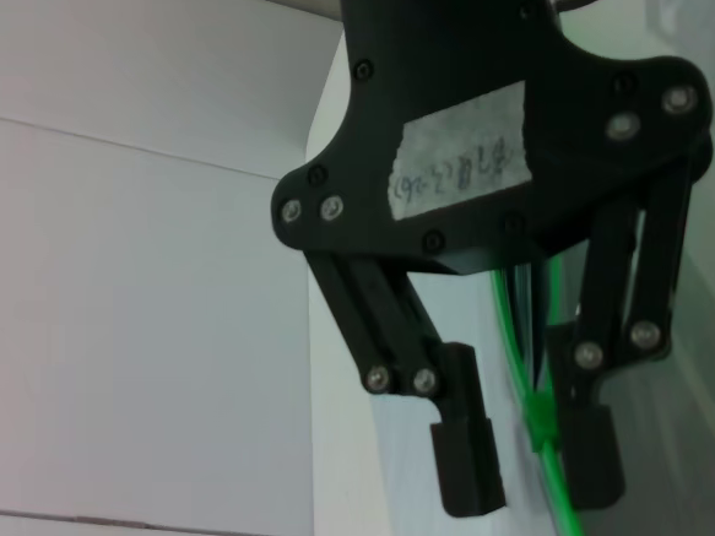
**Does the camera see the surface at 373,66 at a greater distance than the surface at 97,4? (Y/N)**
N

**Work out how far the surface at 167,432 is from the camera's viewpoint. (Unit: centimeters)**
About 55.4 centimeters

**Am I right that the surface at 483,212 is closer to the camera than the surface at 302,391, or not? (Y/N)**
Y

**Let me know the depth of the surface at 95,442. (Unit: centimeters)**
About 53.4 centimeters

**Depth of the surface at 98,518 from the viewer? (Unit: centimeters)**
About 50.2 centimeters

**What's the spatial distance between the surface at 302,391 and the surface at 97,4? (Unit: centimeters)**
About 53.6 centimeters

